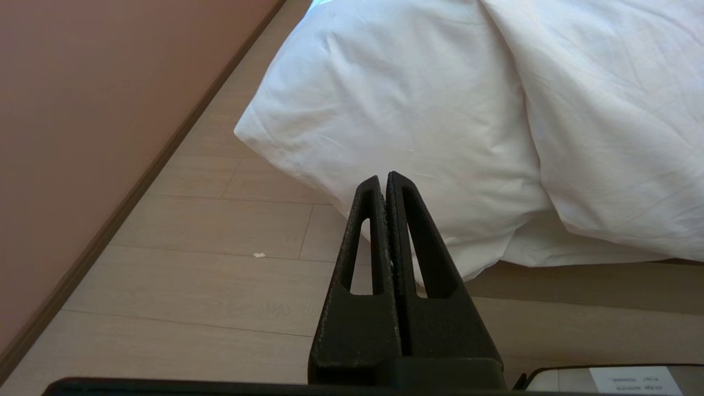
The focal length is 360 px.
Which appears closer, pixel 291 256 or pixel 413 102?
pixel 413 102

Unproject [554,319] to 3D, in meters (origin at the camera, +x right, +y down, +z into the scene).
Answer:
(0.420, 0.245, 0.744)

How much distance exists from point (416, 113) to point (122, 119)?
1030 millimetres

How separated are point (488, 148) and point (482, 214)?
8.2 cm

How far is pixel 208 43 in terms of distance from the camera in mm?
1463

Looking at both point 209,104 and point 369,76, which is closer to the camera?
point 369,76

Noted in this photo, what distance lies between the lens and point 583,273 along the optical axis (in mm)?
799

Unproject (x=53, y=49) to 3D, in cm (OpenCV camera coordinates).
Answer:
(-71.0, -36.2, 84.7)

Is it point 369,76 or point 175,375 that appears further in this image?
point 175,375

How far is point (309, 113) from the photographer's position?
427 mm

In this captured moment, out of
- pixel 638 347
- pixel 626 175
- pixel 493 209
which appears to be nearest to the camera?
pixel 626 175

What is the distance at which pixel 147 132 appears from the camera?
1161 millimetres

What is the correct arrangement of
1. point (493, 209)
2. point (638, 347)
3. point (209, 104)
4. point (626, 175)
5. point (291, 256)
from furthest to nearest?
1. point (209, 104)
2. point (291, 256)
3. point (638, 347)
4. point (493, 209)
5. point (626, 175)

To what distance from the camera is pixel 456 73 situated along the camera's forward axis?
1.108 feet

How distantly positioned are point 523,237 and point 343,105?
0.305m

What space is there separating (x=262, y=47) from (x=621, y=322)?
5.631ft

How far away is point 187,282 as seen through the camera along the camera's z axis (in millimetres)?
903

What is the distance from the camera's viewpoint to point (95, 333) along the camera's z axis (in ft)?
2.743

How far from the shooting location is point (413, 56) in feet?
1.145

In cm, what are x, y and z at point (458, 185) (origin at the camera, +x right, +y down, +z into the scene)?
(11.4, -1.8, 38.6)

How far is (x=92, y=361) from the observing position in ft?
2.599

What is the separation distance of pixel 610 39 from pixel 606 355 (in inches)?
25.61

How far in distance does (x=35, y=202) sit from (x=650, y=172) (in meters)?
1.116
